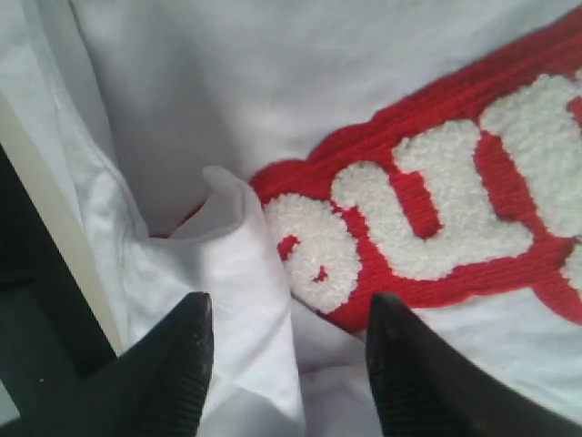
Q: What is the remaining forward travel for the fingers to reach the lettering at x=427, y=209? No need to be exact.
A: 3 cm
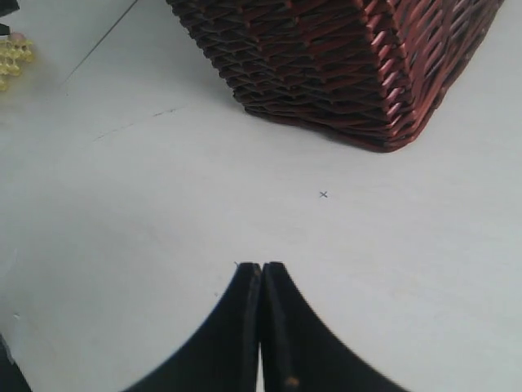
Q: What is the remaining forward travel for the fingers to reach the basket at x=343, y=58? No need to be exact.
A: 22 cm
